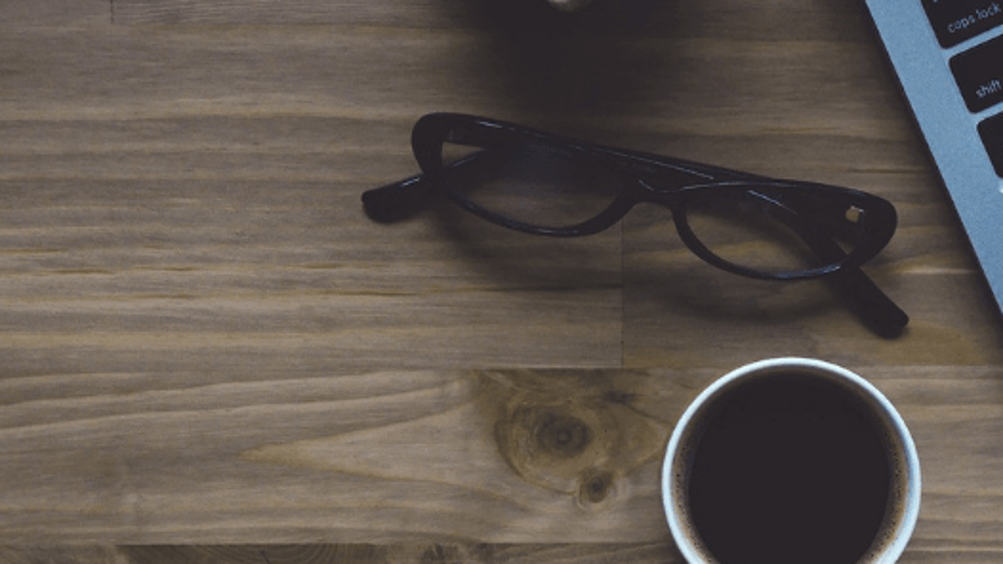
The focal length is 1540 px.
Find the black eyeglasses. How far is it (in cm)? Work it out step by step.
Location: (632, 180)
Edges: (418, 157), (880, 252)
Size in the image = sqrt((880 - 418)^2 + (252 - 157)^2) = 472 px
True size: about 14.1 cm
Distance from the camera = focal length * true size / size in the image = 1540 * 14.1 / 472 = 46.0 cm
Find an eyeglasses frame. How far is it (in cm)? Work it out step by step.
Location: (660, 193)
Edges: (412, 147), (885, 246)
Size in the image = sqrt((885 - 412)^2 + (246 - 147)^2) = 483 px
True size: about 14.0 cm
Distance from the camera = focal length * true size / size in the image = 1540 * 14.0 / 483 = 44.6 cm
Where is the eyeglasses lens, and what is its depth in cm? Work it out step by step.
Location: (531, 181)
Edges: (443, 164), (614, 197)
Size in the image = sqrt((614 - 443)^2 + (197 - 164)^2) = 174 px
True size: about 5.3 cm
Distance from the camera = focal length * true size / size in the image = 1540 * 5.3 / 174 = 46.9 cm
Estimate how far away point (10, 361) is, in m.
0.472
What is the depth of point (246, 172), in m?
0.466
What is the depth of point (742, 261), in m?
0.465
